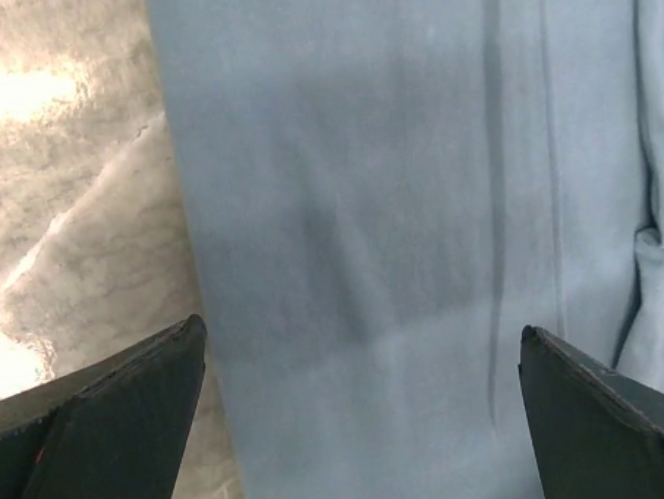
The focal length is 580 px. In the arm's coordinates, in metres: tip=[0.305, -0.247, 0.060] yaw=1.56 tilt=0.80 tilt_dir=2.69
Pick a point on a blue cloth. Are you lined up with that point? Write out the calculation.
Blue cloth: pixel (459, 128)
Going straight down, the gripper lands at: (309, 297)
Error right in the picture ≈ 0.052 m
Error up in the picture ≈ 0.057 m
Picture right, in the arm's axes = (cos(yaw), sin(yaw)) = (cos(1.56), sin(1.56)) = (0.011, 1.000)
Picture up, in the arm's axes = (-sin(yaw), cos(yaw)) = (-1.000, 0.011)
Move = error right × picture right + error up × picture up = 0.052 × (0.011, 1.000) + 0.057 × (-1.000, 0.011) = (-0.056, 0.053) m
Target = tip + move = (0.305, -0.247) + (-0.056, 0.053) = (0.249, -0.194) m
Length of the move = √((-0.056)² + 0.053²) = 0.077 m
Lined up (within 0.02 m)? 0.077 ≥ 0.02, so no
